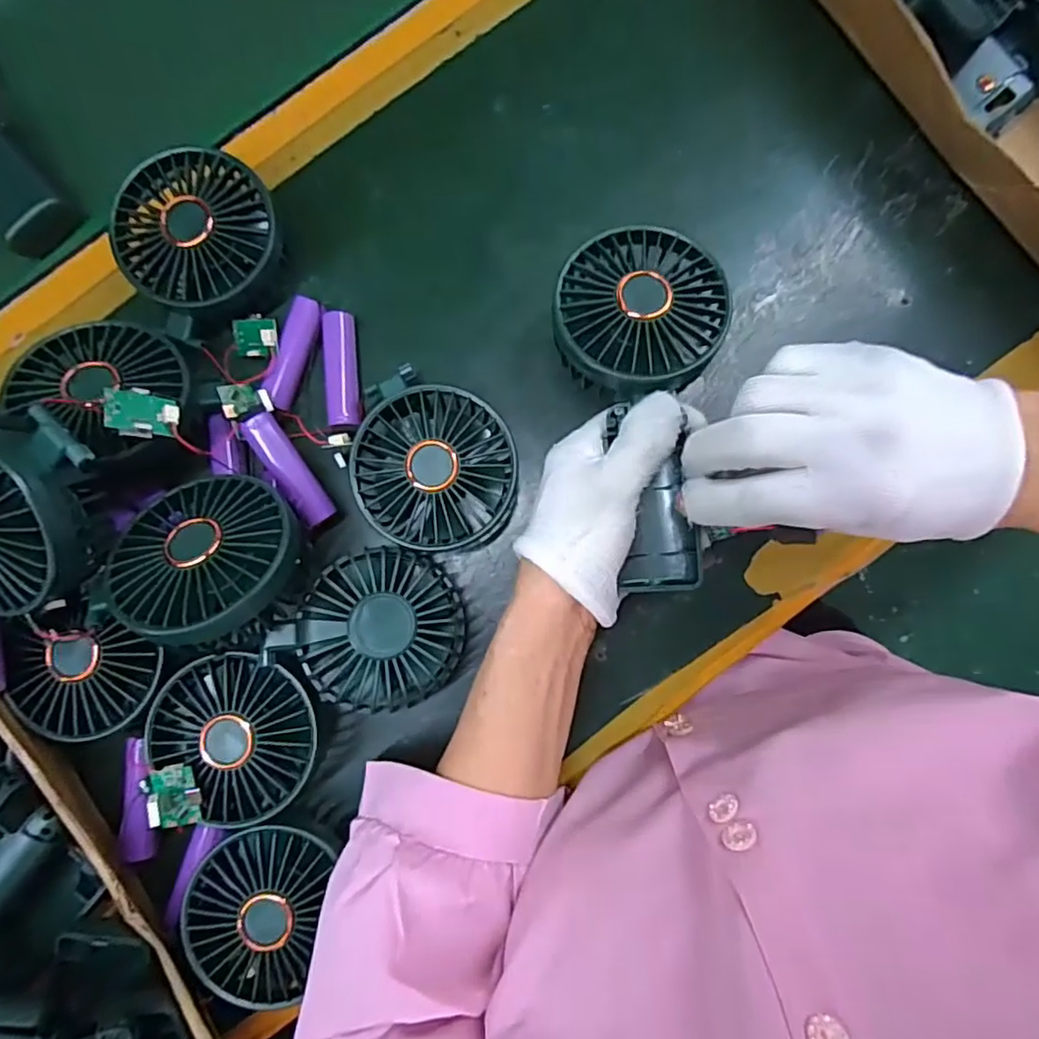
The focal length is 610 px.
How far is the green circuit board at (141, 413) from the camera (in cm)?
29.5
